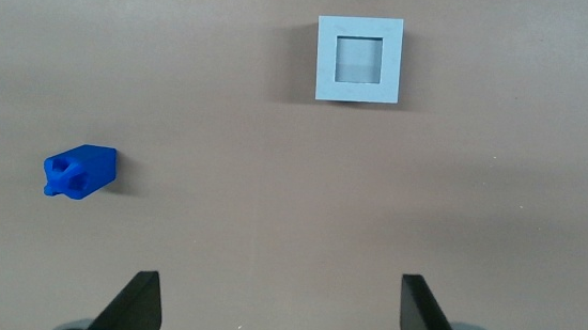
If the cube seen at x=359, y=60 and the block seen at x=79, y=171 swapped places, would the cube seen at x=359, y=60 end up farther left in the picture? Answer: yes
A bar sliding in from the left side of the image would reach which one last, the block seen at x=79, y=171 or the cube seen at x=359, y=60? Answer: the cube
